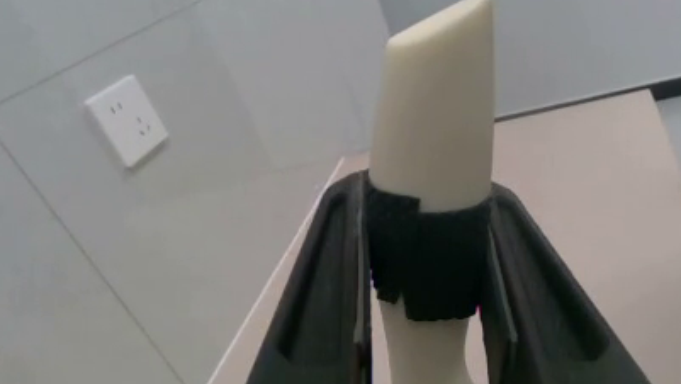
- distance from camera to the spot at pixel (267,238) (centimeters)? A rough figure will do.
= 86
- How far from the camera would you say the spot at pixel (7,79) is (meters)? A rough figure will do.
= 0.54
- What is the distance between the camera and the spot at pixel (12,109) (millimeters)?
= 533
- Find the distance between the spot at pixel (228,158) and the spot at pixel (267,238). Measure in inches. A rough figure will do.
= 5
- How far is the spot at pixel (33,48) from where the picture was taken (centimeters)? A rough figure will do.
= 57
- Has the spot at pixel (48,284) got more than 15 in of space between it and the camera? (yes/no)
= yes
